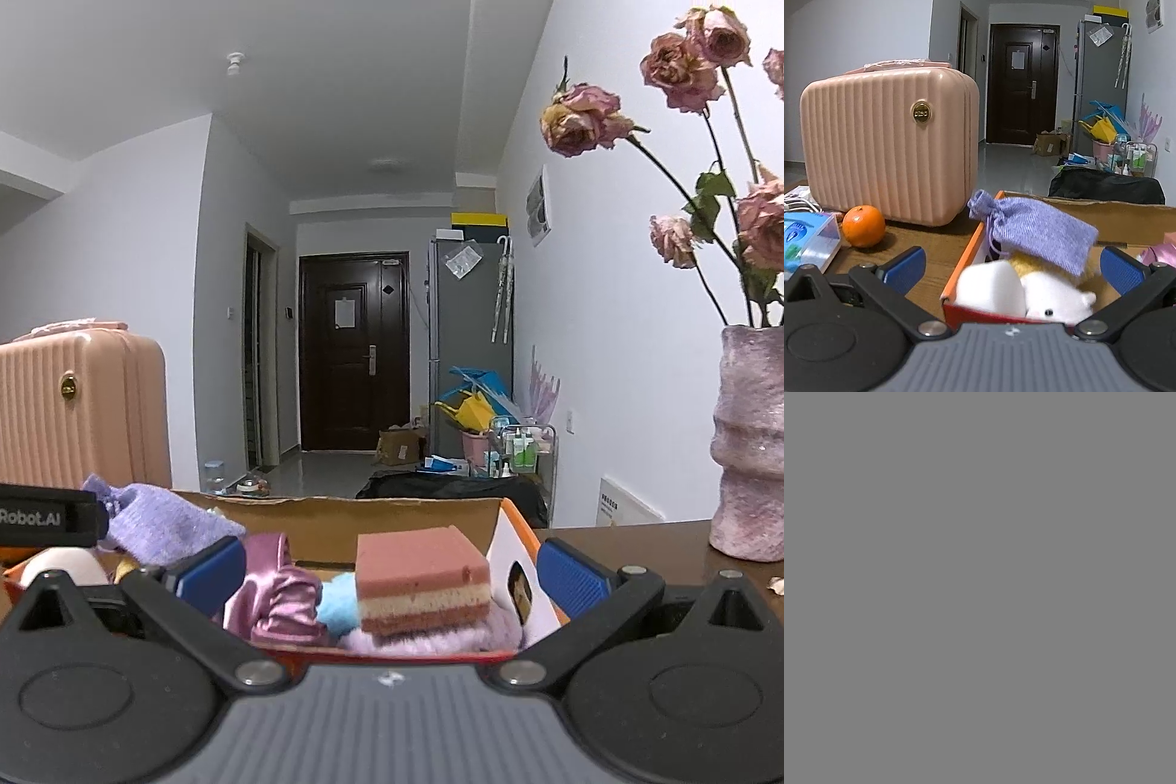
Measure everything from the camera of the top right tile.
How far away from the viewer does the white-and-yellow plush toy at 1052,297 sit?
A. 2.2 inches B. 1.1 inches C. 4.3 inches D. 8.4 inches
D. 8.4 inches
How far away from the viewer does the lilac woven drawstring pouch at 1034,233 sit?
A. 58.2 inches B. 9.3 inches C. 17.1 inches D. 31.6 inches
B. 9.3 inches
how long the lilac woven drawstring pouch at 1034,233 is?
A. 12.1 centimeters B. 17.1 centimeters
A. 12.1 centimeters
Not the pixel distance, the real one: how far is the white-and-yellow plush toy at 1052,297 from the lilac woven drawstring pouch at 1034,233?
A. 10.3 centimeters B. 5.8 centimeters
B. 5.8 centimeters
